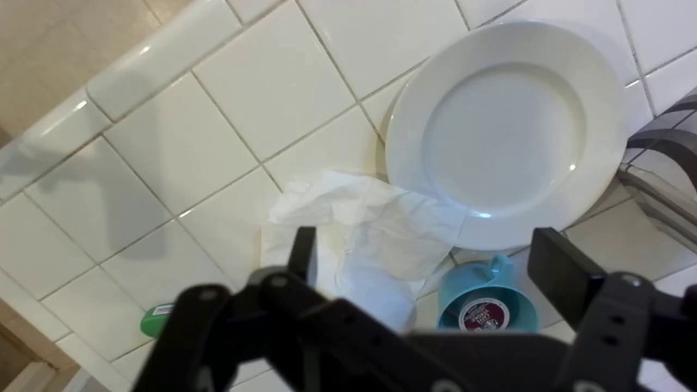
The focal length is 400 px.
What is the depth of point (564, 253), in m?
0.136
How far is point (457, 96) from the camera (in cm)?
35.3
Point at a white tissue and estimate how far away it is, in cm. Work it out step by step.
Position in the image: (388, 229)
Endpoints: (280, 198), (432, 272)
Apparent size = √((432 − 280)² + (272 − 198)²) = 169 px
Real size ≈ 18.1 cm
Depth = focal length × real size / apparent size = 400 × 18.1 / 169 = 42.8 cm
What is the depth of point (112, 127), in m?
0.374
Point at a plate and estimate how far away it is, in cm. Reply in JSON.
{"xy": [507, 135], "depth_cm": 36.9}
